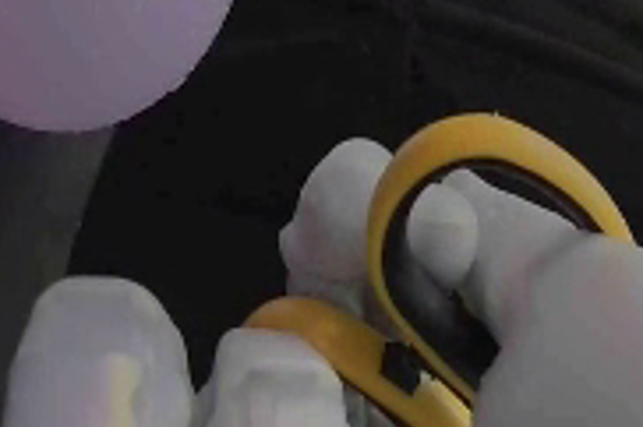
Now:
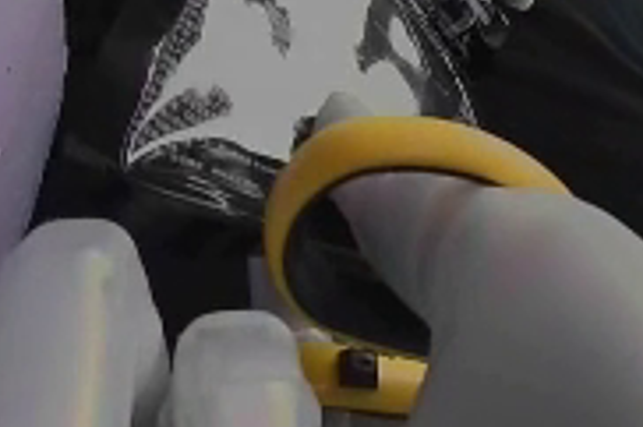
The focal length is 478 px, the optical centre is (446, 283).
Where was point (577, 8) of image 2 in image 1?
out of view
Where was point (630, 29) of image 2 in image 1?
out of view
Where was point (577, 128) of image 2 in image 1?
out of view
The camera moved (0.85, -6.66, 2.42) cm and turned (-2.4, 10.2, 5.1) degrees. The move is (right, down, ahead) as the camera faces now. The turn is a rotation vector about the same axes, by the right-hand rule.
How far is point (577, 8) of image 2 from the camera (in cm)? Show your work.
In image 1: out of view, so can't triangulate
Depth ≈ 136.3 cm
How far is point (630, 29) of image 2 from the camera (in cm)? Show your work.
In image 1: out of view, so can't triangulate
Depth ≈ 146.3 cm
